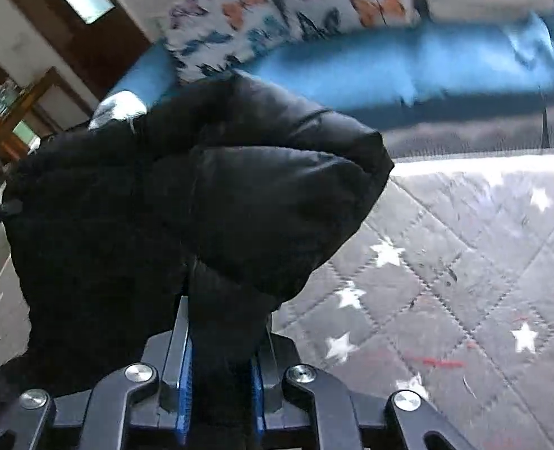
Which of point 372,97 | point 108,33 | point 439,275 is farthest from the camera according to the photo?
point 108,33

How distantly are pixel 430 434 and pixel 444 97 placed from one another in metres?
1.030

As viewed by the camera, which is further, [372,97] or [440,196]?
[372,97]

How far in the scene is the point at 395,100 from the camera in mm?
914

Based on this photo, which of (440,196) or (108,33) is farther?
(108,33)

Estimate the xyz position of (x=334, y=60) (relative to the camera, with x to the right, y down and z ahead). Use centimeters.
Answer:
(22.4, -58.1, 113.3)

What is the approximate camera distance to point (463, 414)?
0.186 metres

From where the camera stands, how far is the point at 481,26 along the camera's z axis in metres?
0.999

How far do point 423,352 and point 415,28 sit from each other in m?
1.266

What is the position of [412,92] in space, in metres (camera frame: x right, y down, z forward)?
(0.404, -0.374, 0.901)

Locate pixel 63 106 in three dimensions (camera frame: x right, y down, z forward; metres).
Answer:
(-1.792, -1.025, 2.429)

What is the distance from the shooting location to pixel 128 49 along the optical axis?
2.198m

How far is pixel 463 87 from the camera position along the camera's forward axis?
2.803ft

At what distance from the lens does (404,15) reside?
110.8 centimetres

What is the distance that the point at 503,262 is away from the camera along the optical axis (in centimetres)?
23.3

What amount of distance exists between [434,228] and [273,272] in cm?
21.4

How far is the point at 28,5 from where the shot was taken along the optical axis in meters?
1.672

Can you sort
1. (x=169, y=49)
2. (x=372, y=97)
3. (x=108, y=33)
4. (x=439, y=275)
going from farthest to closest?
(x=108, y=33), (x=169, y=49), (x=372, y=97), (x=439, y=275)

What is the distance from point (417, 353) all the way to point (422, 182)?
0.157m

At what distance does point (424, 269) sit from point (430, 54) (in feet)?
3.309

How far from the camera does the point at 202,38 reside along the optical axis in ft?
4.705

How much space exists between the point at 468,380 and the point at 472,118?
0.951 metres
